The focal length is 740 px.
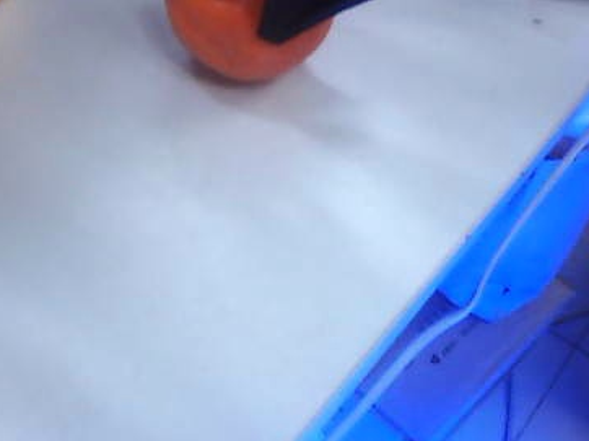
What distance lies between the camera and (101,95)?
347 mm

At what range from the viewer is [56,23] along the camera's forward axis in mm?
373

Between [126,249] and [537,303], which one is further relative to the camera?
[537,303]

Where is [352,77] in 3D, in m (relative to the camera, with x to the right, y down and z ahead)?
(0.027, -0.068, 0.362)

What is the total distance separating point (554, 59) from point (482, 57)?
0.034 m

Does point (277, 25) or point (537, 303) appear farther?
point (537, 303)

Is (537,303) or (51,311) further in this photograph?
(537,303)

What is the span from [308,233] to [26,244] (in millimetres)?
117

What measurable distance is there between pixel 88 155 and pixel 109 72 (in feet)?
0.166

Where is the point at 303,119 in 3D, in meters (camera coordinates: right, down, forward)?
(0.004, -0.046, 0.346)

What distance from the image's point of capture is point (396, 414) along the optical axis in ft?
2.303

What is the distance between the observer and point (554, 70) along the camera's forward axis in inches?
14.62

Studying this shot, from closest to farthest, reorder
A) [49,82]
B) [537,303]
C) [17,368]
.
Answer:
[17,368] → [49,82] → [537,303]

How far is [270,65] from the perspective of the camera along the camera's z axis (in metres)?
0.333

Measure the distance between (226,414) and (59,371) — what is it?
2.57 inches

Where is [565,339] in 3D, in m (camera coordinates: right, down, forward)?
(0.371, 0.165, 1.041)

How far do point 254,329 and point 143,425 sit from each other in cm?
5.6

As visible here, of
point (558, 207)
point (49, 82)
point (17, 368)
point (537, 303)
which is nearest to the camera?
point (17, 368)

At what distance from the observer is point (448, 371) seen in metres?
0.730

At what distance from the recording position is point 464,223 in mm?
317

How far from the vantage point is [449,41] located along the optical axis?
0.379 m

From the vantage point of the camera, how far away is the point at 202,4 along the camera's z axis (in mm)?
314

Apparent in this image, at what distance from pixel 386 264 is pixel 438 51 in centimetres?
12.7
